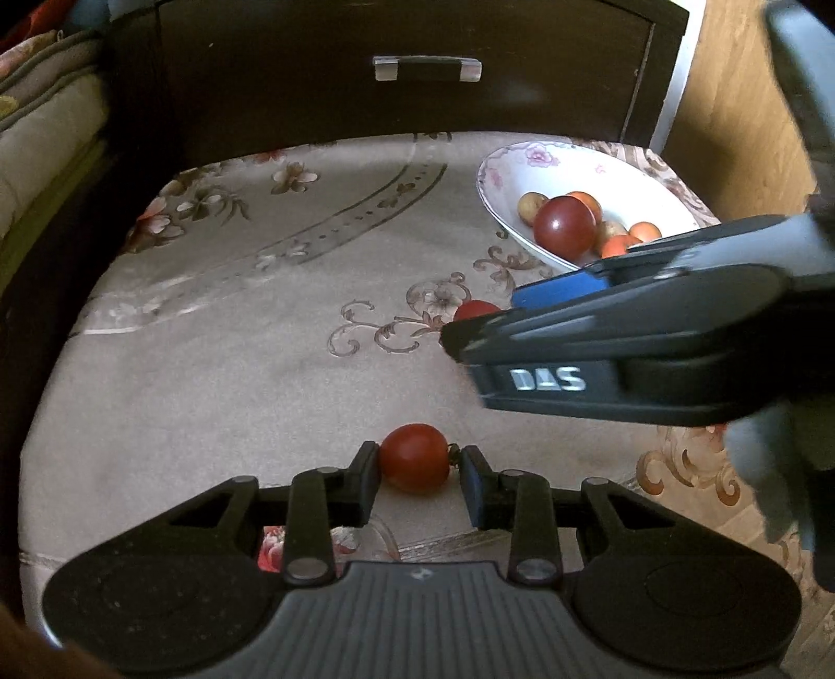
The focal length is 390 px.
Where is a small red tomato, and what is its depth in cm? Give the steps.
Pixel: (413, 453)
Opposite edges: (410, 424), (417, 493)
Apparent size = √((417 − 410)² + (493 − 424)²) = 69 px
True size ≈ 2.6 cm
Depth = focal length × true size / apparent size = 390 × 2.6 / 69 = 14.7 cm
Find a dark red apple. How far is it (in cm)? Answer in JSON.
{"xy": [563, 222], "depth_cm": 19.8}
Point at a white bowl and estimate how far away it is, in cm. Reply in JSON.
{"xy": [552, 168], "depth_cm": 27.4}
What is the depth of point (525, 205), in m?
0.23
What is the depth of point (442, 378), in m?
0.18
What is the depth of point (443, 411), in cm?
17.3
